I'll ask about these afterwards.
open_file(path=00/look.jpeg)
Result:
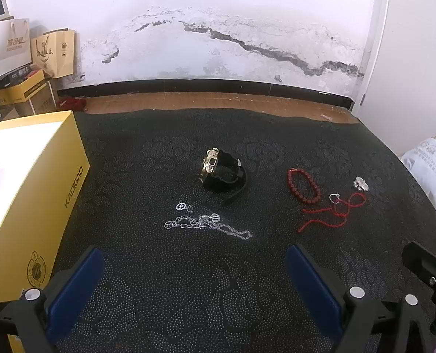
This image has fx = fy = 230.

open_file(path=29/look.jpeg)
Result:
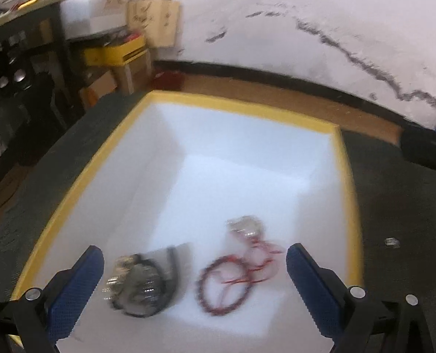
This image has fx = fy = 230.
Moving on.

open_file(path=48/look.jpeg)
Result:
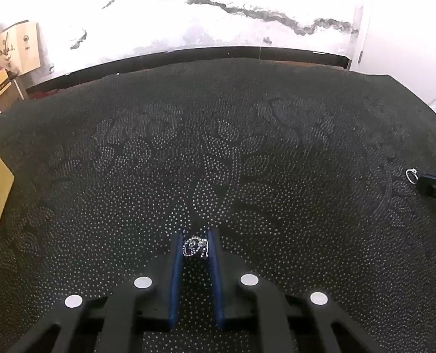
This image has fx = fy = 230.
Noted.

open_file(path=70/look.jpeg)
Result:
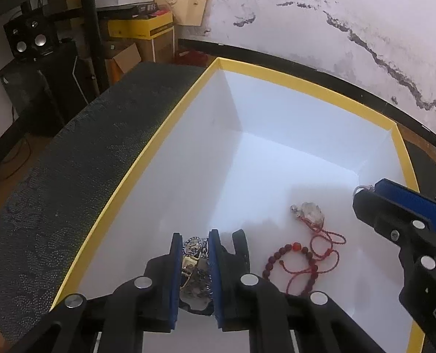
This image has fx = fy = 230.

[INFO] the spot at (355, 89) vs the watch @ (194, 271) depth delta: 1.2m
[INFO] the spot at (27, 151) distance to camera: 0.8m
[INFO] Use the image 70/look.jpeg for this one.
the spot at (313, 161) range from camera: 0.3m
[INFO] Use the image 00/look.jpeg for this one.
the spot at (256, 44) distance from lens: 1.4m
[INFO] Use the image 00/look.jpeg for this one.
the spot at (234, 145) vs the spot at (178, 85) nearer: The spot at (234, 145)
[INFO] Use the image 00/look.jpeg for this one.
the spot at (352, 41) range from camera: 1.3m
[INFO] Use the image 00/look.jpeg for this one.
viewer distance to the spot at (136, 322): 0.2m
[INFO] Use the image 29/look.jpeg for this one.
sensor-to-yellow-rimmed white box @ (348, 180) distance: 0.2m
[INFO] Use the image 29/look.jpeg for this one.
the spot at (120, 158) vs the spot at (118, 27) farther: The spot at (118, 27)
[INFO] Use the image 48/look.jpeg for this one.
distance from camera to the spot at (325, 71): 0.3m
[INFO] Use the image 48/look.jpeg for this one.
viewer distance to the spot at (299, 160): 0.2m
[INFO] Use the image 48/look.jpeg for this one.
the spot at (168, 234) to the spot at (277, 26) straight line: 1.6m
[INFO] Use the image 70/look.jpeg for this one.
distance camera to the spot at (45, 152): 0.3m
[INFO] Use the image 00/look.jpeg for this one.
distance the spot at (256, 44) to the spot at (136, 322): 1.7m
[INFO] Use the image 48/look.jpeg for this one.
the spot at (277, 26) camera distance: 1.2m
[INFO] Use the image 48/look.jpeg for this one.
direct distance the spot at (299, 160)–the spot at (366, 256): 0.1m
